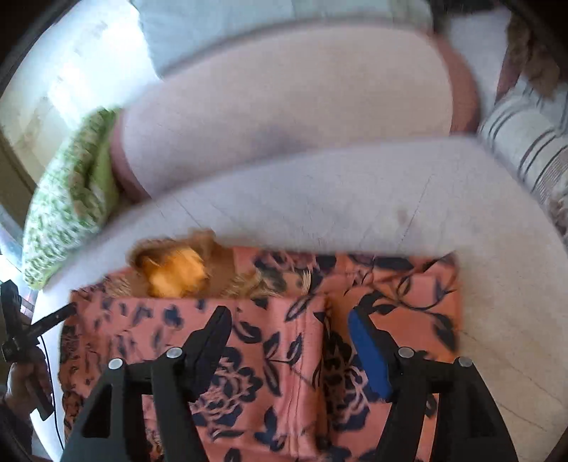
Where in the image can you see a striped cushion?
(525, 142)

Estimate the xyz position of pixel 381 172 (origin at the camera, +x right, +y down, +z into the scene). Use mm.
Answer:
(141, -106, 279)

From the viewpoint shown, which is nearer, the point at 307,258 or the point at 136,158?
the point at 307,258

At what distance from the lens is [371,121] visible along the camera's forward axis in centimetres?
29.0

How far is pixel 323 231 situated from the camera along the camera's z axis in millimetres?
250

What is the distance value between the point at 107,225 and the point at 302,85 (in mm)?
481

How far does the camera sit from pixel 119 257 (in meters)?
0.30

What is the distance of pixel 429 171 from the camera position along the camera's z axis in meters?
0.26

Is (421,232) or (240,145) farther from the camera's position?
(240,145)

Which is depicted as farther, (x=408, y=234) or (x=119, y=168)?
(x=119, y=168)

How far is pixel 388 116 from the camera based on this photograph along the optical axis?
280mm

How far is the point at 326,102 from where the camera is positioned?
287 millimetres

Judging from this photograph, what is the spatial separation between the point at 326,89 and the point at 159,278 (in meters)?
0.36

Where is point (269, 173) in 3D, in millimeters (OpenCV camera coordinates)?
(-23, -116, 338)

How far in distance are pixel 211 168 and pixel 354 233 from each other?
0.28 m

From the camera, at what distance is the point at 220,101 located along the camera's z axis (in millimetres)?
307

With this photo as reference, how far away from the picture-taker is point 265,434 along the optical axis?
107 mm

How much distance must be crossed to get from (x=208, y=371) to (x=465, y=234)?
0.27 metres
